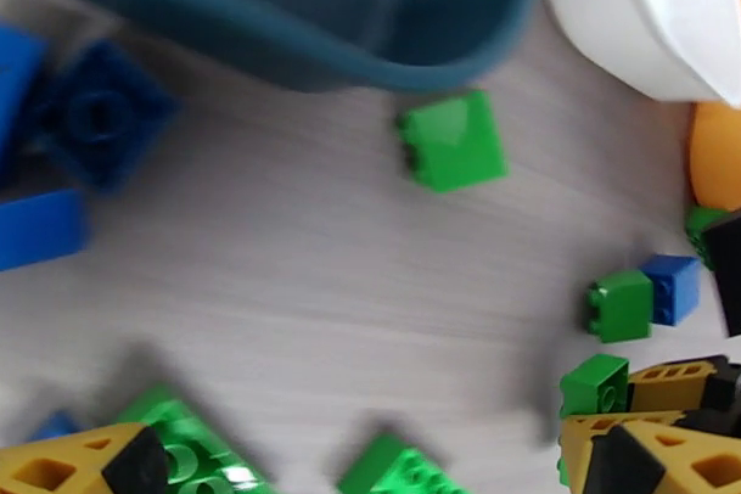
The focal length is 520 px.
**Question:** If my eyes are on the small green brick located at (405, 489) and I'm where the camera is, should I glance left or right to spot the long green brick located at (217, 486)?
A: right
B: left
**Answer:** B

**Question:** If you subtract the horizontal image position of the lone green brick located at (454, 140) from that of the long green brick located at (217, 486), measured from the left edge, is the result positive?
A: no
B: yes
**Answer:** A

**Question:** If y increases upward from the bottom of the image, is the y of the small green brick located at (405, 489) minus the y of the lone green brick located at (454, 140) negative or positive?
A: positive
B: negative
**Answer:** B

